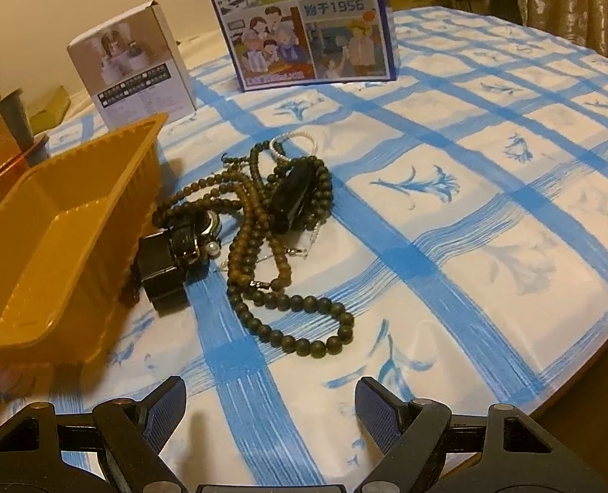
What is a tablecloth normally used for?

It is used to cover and protect a table.

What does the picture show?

A gripper faces a table with a blue and white patterned cloth, holding a pile of beaded jewelry, a yellow-orange tray and some boxes.

the spot at 387,129 further from lens than the spot at 5,74

no

At what distance from the camera does the orange tray near 23,299 appear? Use metres. No need to be exact. Leave out the unit.

0.28

From this vantage point, how far off is the point near 172,259? Use metres. No need to be exact. Leave out the unit.

0.23

depth from camera for the checked tabletop near 521,199
Use metres. No need to be exact. Leave out the unit.

0.24

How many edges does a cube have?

A cube has 12 edges.

